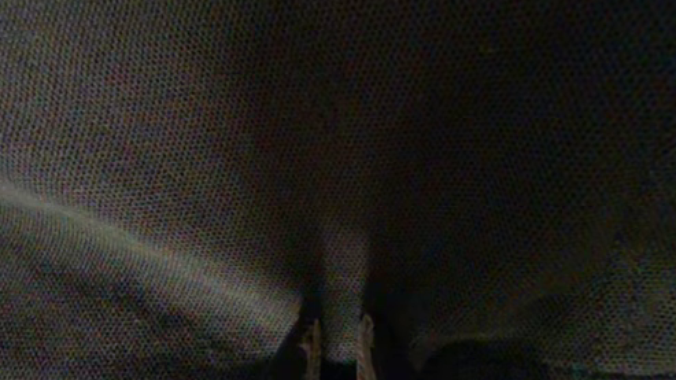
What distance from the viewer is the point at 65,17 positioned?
0.253ft

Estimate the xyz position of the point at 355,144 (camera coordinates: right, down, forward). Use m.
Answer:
(0.003, -0.008, 0.083)

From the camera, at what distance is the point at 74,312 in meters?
0.11

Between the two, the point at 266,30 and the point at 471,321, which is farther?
the point at 471,321

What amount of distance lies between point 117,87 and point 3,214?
0.05 m

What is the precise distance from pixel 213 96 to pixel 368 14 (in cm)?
3.1

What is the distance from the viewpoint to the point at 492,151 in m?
0.08

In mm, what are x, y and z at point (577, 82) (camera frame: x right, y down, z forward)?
(39, -18, 72)

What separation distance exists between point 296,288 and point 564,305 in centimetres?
5.6

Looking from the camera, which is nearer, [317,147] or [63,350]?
[317,147]

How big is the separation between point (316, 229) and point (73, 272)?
2.36 inches

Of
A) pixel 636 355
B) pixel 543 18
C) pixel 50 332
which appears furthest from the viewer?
pixel 50 332

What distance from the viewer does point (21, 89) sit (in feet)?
0.28

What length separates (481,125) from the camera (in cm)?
7.8

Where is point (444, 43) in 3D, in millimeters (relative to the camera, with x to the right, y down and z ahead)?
(17, -24, 72)

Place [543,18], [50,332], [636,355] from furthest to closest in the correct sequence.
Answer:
[50,332] > [636,355] > [543,18]

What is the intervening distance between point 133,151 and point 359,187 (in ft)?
0.15

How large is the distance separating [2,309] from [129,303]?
3.5 cm

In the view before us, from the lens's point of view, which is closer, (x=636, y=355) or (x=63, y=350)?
(x=636, y=355)

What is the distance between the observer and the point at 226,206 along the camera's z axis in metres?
0.09

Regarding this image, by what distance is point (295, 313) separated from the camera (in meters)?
0.10

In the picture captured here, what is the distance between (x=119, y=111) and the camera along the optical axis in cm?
8.4

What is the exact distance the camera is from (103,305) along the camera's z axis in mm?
107
